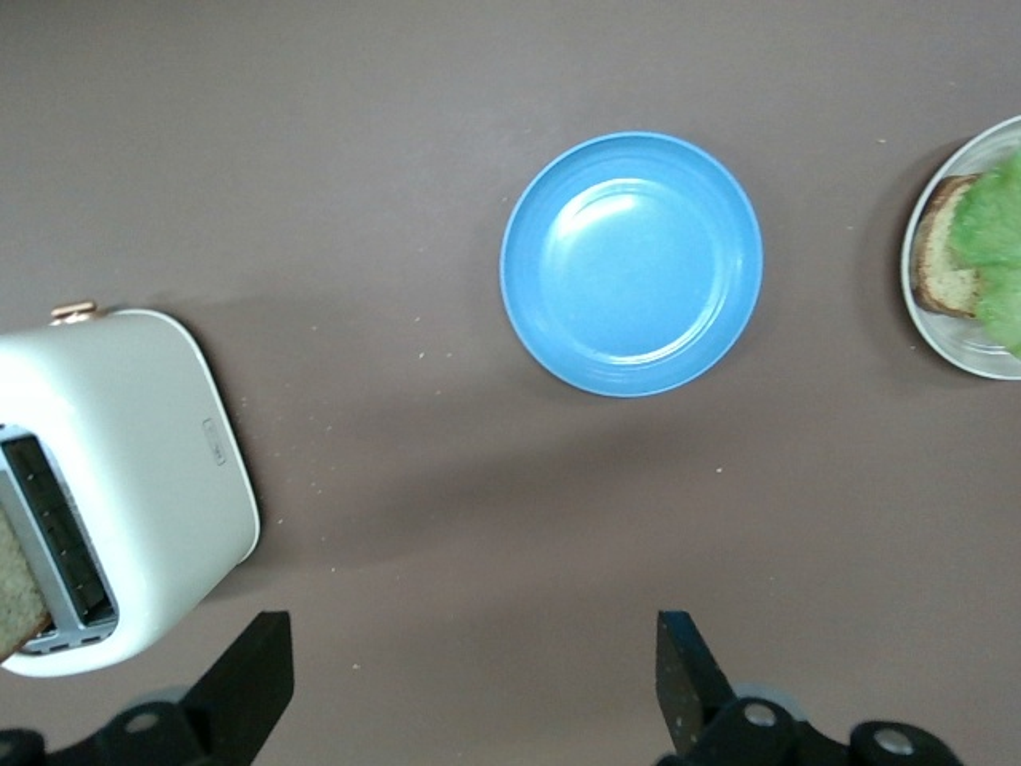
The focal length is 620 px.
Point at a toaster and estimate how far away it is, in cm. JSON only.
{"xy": [130, 501], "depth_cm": 38.7}
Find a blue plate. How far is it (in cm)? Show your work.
Position in the image: (632, 256)
Edge pixels: (631, 133), (631, 396)
Span in pixels = 396 - 133 = 263 px
Real span ≈ 20.0 cm
Distance from the camera = focal length * real span / span in pixels = 620 * 20.0 / 263 = 47.1 cm
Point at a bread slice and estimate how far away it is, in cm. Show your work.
Position in the image: (945, 286)
Edge pixels: (943, 178), (947, 314)
Span in pixels = sqrt((947 - 943)^2 + (314 - 178)^2) = 136 px
Real span ≈ 10.2 cm
Distance from the camera = focal length * real span / span in pixels = 620 * 10.2 / 136 = 46.5 cm
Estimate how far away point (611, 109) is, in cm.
47.0
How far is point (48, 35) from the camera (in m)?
0.468
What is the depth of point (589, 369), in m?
0.500
